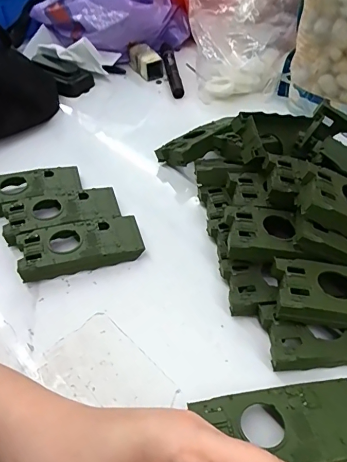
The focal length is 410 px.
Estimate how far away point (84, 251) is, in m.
0.350
